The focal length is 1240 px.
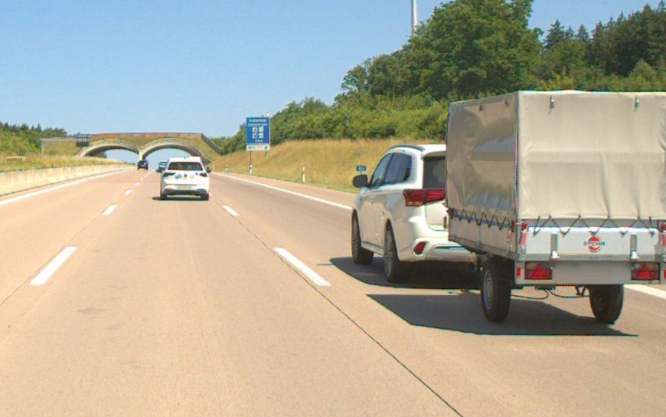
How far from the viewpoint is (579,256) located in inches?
386

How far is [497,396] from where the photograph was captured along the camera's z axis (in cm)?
806

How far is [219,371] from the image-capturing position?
888cm

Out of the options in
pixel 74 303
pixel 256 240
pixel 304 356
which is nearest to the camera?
pixel 304 356

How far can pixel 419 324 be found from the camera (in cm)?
1160

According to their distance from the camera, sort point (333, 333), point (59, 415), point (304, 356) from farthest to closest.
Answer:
point (333, 333)
point (304, 356)
point (59, 415)

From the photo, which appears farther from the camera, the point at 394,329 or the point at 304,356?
the point at 394,329

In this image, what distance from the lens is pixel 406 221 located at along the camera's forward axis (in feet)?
49.1

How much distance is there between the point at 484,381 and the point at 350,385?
105 centimetres

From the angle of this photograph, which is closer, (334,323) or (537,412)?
(537,412)

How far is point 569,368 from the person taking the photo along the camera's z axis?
368 inches

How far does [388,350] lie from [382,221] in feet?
22.1

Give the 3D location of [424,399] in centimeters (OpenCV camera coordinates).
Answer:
(57, 115, 800)

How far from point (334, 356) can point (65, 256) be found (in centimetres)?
962

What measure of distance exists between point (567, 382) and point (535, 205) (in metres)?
2.31

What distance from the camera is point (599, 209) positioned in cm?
981

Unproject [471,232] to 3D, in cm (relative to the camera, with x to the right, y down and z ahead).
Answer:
(148, 24, 1368)

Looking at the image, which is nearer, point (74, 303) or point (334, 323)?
point (334, 323)

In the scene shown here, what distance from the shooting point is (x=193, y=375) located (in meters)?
8.53

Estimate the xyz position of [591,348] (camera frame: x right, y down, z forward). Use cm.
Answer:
(206, 107, 1031)

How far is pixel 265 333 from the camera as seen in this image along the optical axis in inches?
421

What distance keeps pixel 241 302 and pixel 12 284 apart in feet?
9.91

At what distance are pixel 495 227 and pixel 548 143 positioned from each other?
1.74 metres
